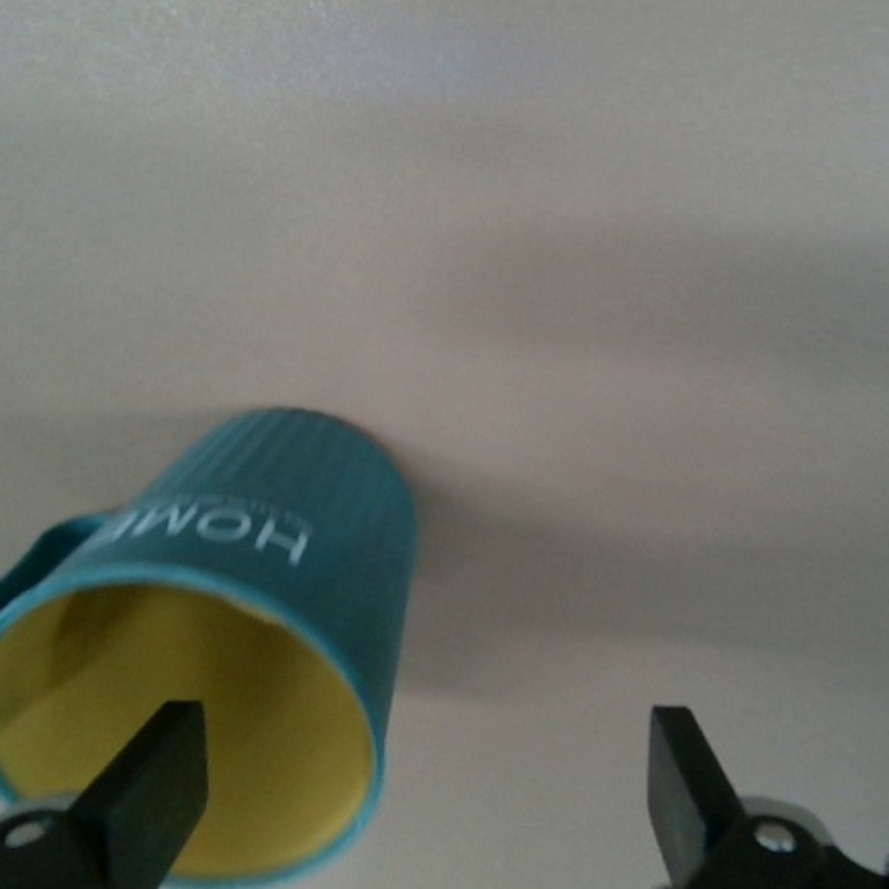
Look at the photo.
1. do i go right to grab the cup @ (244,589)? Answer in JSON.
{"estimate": false}
